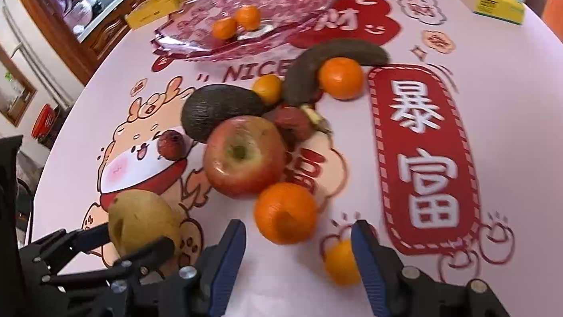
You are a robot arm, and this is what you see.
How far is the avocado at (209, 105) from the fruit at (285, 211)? 4.6 inches
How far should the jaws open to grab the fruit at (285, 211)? 1.7 inches
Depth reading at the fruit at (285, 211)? 6.1 inches
